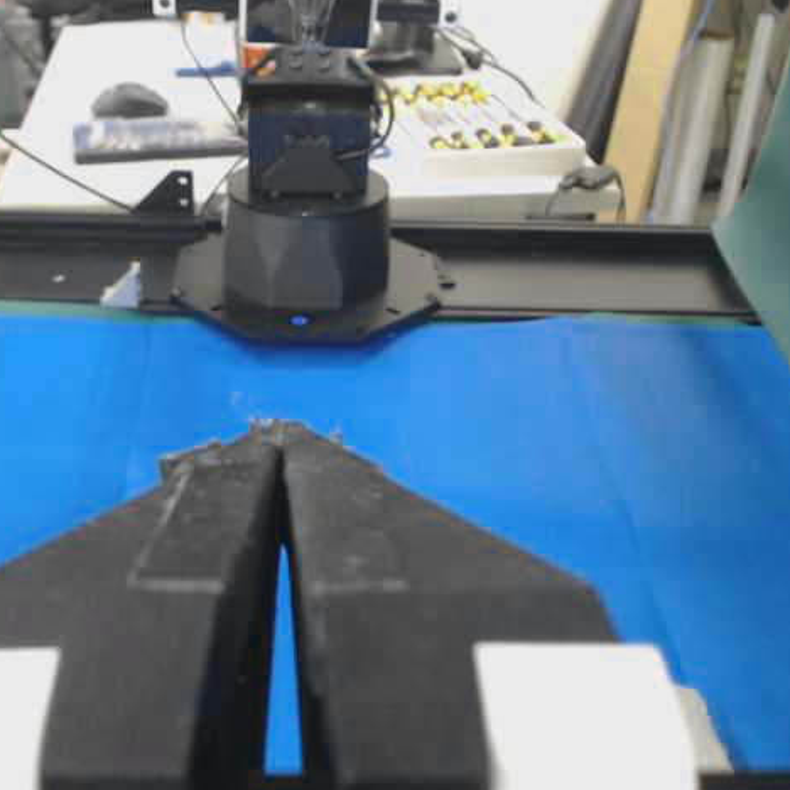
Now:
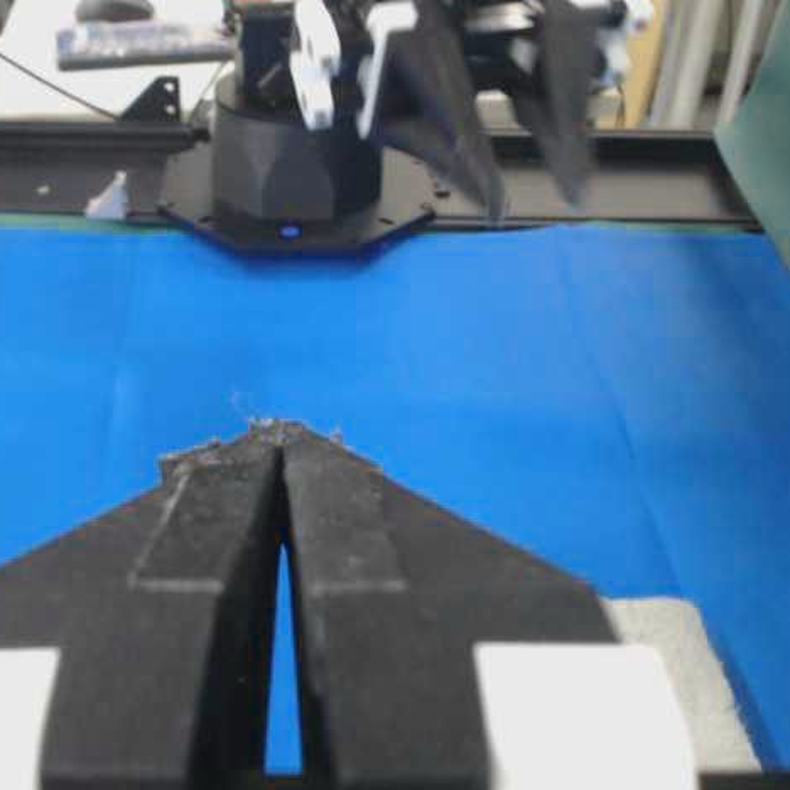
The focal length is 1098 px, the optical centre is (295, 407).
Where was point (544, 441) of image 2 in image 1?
[548, 527]
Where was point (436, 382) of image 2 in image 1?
[441, 467]
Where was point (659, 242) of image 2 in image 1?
[661, 333]
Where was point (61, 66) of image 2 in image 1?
[78, 160]
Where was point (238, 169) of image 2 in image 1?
[249, 260]
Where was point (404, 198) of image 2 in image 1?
[410, 288]
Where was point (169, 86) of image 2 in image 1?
[183, 180]
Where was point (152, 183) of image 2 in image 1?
[165, 273]
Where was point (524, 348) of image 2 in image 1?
[528, 435]
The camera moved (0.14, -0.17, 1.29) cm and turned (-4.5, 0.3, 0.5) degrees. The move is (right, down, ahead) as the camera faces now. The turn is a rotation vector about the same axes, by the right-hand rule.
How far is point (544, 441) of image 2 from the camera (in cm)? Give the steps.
In image 1: (548, 527)
Lens distortion: small
Without the rotation = (548, 527) rotated by (4.5, -0.3, -0.5) degrees = (541, 438)
Disparity in x = 541 - 544 = -3 px, too small to triangulate
Estimated depth ~ 60.4 cm
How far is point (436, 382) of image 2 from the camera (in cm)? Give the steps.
In image 1: (441, 467)
Lens distortion: small
Without the rotation = (441, 467) rotated by (4.5, -0.3, -0.5) degrees = (435, 379)
Disparity in y = 379 - 382 = -3 px, too small to triangulate
Estimated depth ~ 64.6 cm
